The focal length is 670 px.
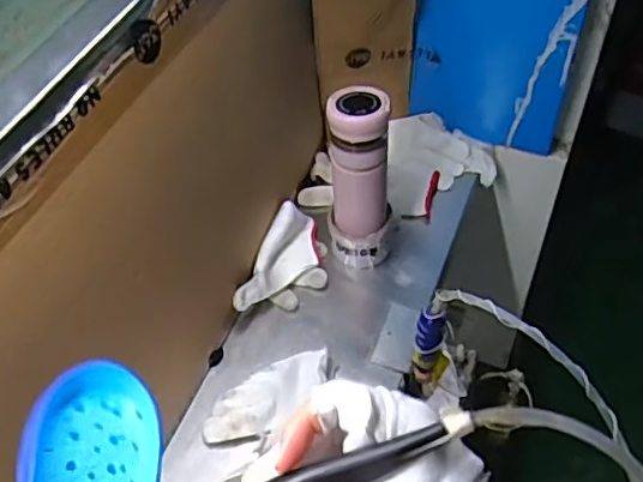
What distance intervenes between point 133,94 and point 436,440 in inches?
14.53

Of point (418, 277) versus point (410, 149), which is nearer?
point (418, 277)

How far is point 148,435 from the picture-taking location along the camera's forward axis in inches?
17.28

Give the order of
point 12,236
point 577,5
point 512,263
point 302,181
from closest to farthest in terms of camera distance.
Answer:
point 12,236, point 577,5, point 302,181, point 512,263

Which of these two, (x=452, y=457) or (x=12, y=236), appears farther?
(x=12, y=236)

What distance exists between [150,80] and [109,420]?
27.1cm

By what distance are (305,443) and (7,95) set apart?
1.039 ft

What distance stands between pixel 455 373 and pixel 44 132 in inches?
21.58

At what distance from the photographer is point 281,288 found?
2.774 ft

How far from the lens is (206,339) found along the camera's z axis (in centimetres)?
77.4

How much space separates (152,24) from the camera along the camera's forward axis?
53.7 cm

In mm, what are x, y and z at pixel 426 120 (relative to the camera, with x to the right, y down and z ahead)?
(155, -178, 983)

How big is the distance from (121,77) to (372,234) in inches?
15.81

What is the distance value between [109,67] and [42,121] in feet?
0.253

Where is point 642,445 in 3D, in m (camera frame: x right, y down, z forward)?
(0.922, 0.588, 1.918)

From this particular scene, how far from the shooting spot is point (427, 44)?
0.906 m

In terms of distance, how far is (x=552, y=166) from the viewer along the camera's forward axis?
98.1cm

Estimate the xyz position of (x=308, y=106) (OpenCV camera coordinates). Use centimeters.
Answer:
(-1.7, -18.1, 89.5)

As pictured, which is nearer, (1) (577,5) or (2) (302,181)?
(1) (577,5)

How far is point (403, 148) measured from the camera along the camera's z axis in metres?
1.021

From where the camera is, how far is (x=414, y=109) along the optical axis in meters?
0.995

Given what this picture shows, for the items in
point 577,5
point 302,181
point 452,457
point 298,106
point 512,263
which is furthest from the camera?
point 512,263

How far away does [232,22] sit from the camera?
0.637 meters
